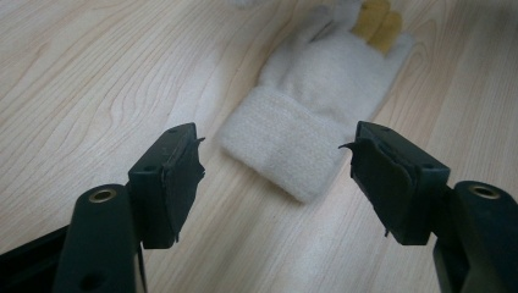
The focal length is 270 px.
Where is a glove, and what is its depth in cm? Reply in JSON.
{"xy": [330, 70], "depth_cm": 18.0}
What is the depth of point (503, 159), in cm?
20.5
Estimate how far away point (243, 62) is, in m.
0.206
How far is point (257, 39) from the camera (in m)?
0.217
